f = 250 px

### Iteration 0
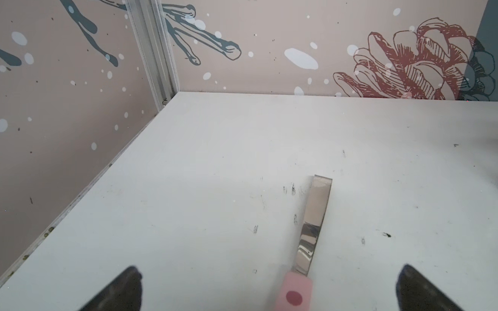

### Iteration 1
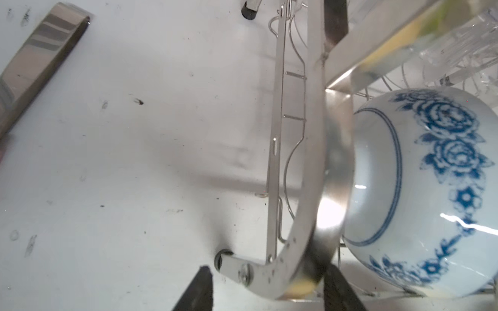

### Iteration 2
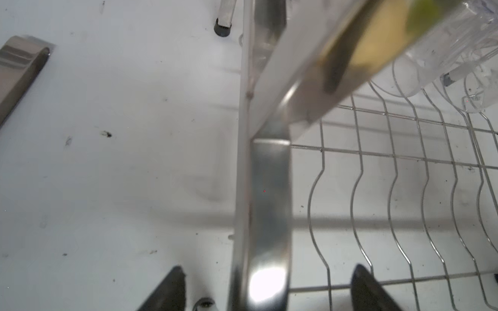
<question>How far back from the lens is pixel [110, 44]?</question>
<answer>21.8 cm from the camera.</answer>
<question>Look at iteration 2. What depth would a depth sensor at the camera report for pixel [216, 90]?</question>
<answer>It's roughly 23.2 cm from the lens.</answer>
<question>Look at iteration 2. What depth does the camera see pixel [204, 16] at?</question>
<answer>It's about 25.0 cm away.</answer>
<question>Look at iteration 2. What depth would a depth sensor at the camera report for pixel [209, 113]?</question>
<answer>Close to 22.5 cm.</answer>
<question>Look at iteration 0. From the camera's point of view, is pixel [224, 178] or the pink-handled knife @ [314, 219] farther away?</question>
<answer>Pixel [224, 178], by depth.</answer>
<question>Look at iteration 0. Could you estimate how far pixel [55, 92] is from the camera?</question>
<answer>Estimated at 32.8 cm.</answer>
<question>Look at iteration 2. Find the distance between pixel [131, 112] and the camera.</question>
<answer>It's about 20.8 cm away.</answer>
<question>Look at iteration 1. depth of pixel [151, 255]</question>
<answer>The depth is 19.4 cm.</answer>
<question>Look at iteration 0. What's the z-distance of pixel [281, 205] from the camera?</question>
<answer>It's 26.9 cm away.</answer>
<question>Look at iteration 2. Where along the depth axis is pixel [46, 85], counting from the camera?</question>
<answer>It's roughly 19.7 cm from the lens.</answer>
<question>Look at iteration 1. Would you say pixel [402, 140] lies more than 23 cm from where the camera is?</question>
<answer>no</answer>
